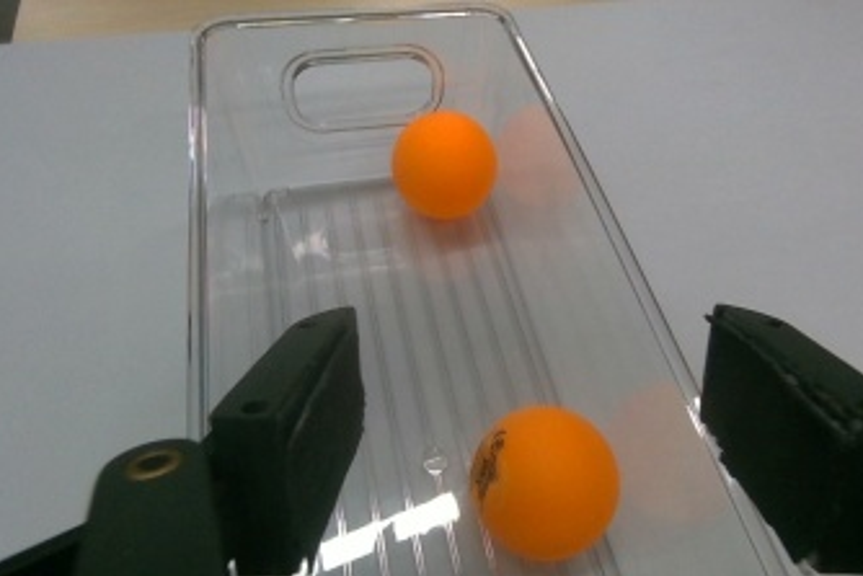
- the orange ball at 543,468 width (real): 3.9 cm
